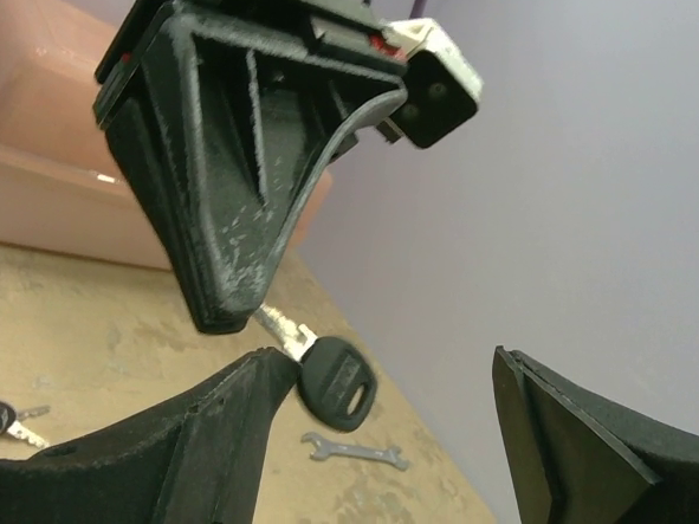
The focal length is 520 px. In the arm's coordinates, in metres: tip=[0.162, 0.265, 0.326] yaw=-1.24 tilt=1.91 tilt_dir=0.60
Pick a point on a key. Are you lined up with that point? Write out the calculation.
Key: pixel (336, 382)
Going straight down, the gripper lands at: (339, 391)
Error right in the picture ≈ -0.002 m
Error up in the picture ≈ 0.002 m
Picture right, in the arm's axes = (cos(yaw), sin(yaw)) = (cos(-1.24), sin(-1.24)) = (0.325, -0.946)
Picture up, in the arm's axes = (-sin(yaw), cos(yaw)) = (0.946, 0.325)
Move = error right · picture right + error up · picture up = -0.002 · (0.325, -0.946) + 0.002 · (0.946, 0.325) = (0.001, 0.003) m
New position = tip + move = (0.162, 0.265) + (0.001, 0.003) = (0.163, 0.268) m
Distance to move = √(0.001² + 0.003²) = 0.003 m
Lined up (within 0.02 m)? 0.003 < 0.02, so yes
